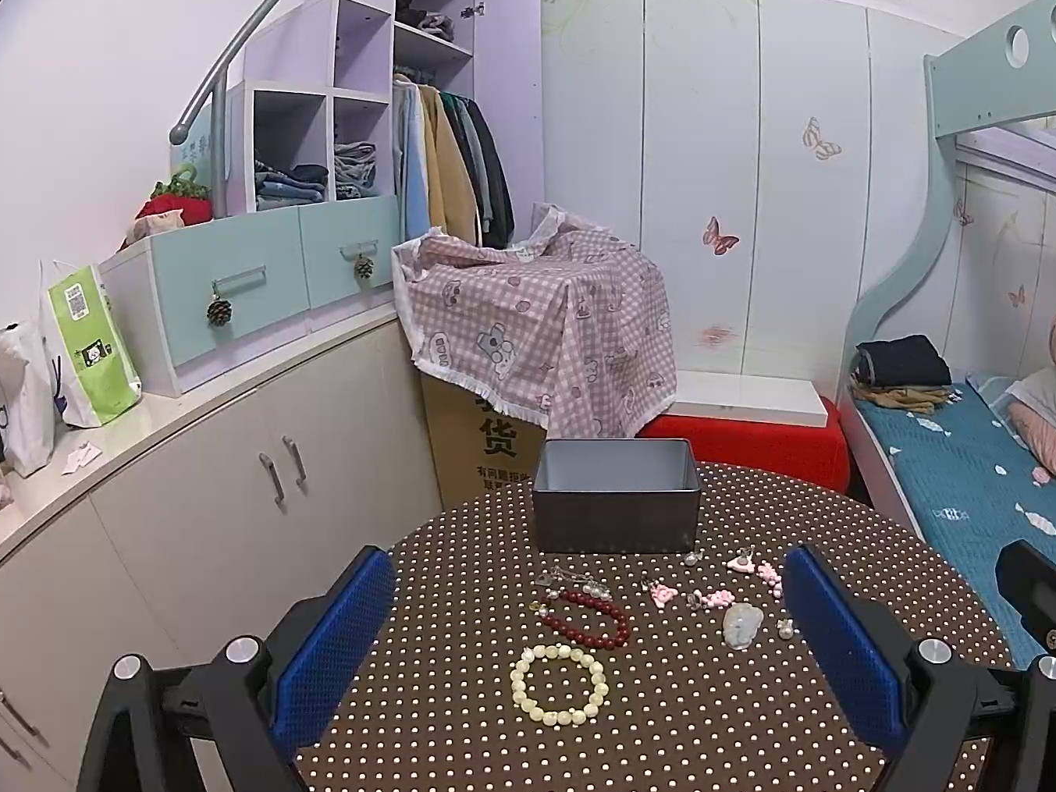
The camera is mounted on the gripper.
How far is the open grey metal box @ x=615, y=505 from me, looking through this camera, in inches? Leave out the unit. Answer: 15.7
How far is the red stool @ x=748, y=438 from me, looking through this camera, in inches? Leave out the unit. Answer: 57.0
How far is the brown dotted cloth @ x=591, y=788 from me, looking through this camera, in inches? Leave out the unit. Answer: 8.8
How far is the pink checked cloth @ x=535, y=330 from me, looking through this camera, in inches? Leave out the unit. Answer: 39.6
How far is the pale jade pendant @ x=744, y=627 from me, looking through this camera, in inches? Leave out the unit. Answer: 12.8
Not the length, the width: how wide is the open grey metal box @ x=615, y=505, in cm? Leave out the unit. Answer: 14.2
